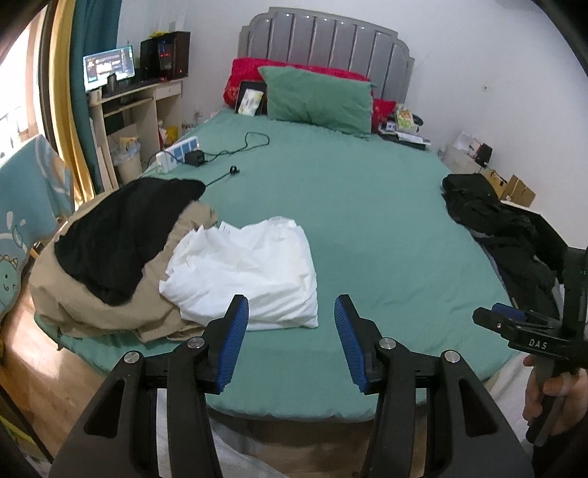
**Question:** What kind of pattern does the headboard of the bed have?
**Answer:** The grey headboard has vertical panels separated by upright lines.

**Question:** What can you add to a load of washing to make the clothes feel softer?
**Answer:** Fabric softener

**Question:** Please tell me the depth of the folded white garment located at (246,274) as seen from the camera.
**Answer:** Somewhere near 0.355 m.

**Question:** Compute the depth of the green bed located at (368,221) in camera coordinates.
**Answer:** The green bed located at (368,221) sits about 0.566 m away.

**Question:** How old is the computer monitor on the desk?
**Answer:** The photo can't show how old the monitor is.

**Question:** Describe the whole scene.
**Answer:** This is a bedroom with a large bed, with clothes, cables and a power strip lying on it. A desk with a monitor stands to the left near the curtains, and boxes sit on the far right. Dark gripper fingers reach in from the bottom, and a hand holds a black device at the right edge.

**Question:** I'm wondering how far the green bed located at (368,221) is from the folded white garment located at (246,274).
**Answer:** It's about 0.358 m.

